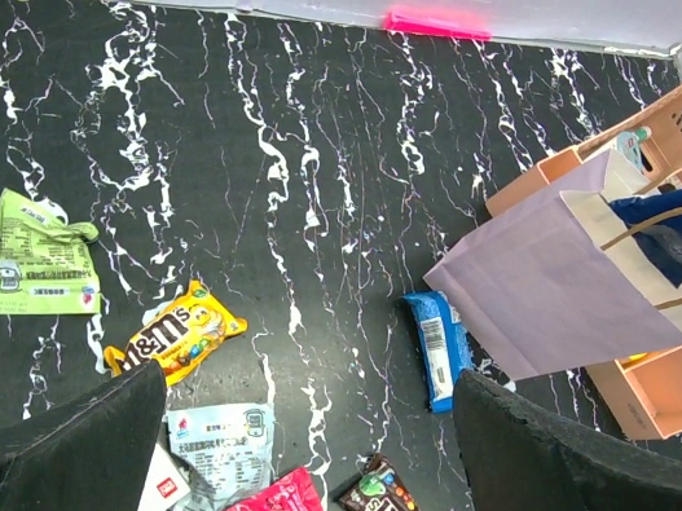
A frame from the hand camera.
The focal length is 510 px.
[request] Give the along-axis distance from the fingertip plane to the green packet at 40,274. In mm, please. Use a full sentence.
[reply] The remaining forward travel before the fingers are even with the green packet at 40,274 is 208 mm.
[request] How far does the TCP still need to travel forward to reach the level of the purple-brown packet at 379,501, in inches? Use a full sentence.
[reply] The approach-axis offset between the TCP and the purple-brown packet at 379,501 is 3 in.
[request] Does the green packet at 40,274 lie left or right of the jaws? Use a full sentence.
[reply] To bring the tool in line with the green packet at 40,274, nudge it left.
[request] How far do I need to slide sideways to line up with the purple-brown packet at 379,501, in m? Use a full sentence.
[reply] The horizontal offset in the image from the tool tip to the purple-brown packet at 379,501 is 0.06 m right.
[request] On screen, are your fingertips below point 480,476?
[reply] No.
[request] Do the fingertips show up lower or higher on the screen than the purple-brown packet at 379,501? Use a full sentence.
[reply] In the photo, the fingertips appear higher than the purple-brown packet at 379,501.
